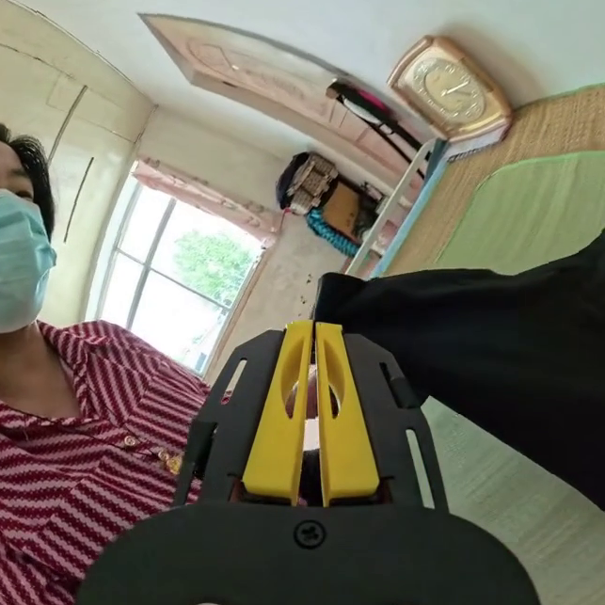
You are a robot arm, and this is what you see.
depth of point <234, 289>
That's 138.4 inches.
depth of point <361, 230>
That's 104.3 inches.
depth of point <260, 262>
That's 132.5 inches.
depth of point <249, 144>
That's 113.7 inches.
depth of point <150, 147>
That's 107.7 inches.
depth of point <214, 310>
That's 141.5 inches.
